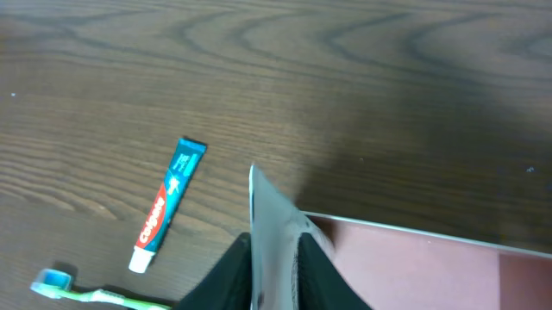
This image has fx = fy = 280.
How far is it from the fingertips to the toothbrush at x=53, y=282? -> 33 centimetres
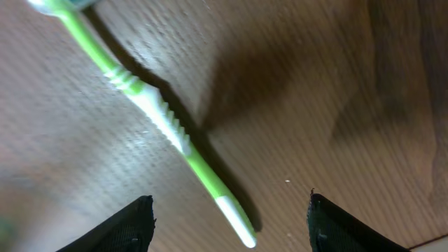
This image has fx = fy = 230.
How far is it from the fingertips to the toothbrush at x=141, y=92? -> 6 centimetres
